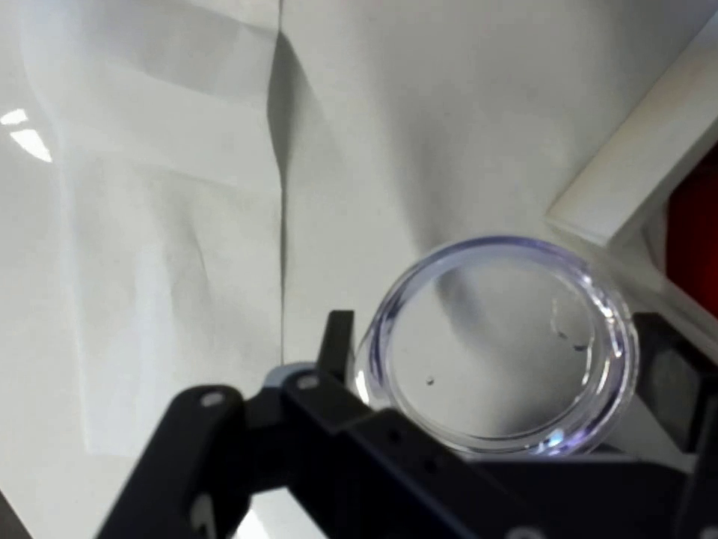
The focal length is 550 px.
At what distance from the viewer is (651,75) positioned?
0.194 m

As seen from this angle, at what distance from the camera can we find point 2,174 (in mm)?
213

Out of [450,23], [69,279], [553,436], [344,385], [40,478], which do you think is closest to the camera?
[344,385]

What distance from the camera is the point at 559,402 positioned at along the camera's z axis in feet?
0.721

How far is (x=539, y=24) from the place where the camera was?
192 mm

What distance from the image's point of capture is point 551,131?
0.654 feet

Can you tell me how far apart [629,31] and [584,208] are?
0.235 feet

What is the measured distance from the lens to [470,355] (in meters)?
0.218

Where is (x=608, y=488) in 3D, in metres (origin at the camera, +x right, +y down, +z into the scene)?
(0.040, 0.035, 0.086)

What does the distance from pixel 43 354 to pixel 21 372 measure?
13 mm

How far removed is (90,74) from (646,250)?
0.632 ft

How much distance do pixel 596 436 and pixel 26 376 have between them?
21.7 centimetres

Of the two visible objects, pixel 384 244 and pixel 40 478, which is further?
pixel 40 478

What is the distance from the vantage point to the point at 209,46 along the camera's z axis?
198 millimetres

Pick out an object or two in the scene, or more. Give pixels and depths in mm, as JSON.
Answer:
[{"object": "lid", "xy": [502, 359], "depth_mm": 218}]

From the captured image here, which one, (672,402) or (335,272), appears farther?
(335,272)

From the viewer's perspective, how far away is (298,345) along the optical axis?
221 millimetres

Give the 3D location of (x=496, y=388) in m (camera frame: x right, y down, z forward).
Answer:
(0.056, 0.049, 0.220)
